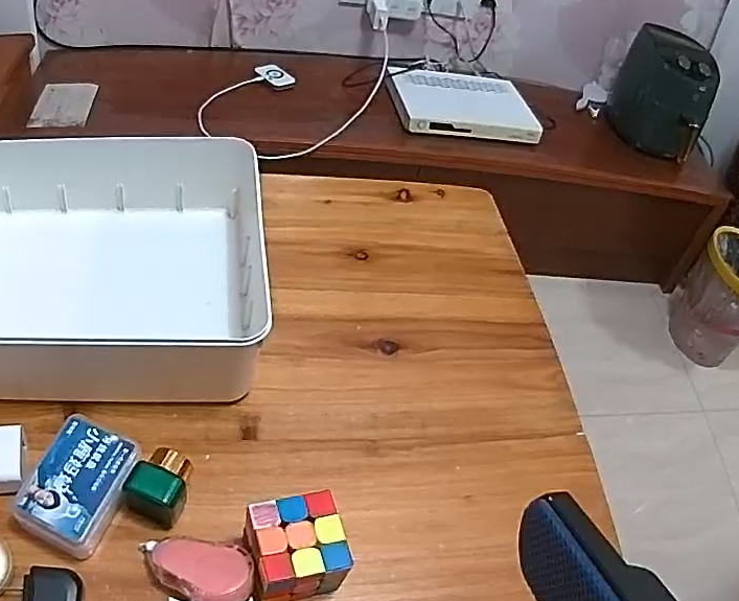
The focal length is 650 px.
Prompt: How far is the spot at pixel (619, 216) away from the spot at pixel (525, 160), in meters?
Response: Close to 0.3 m.

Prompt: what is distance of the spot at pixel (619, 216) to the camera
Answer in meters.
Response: Its depth is about 1.5 m.

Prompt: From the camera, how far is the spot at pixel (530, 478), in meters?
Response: Roughly 0.5 m.

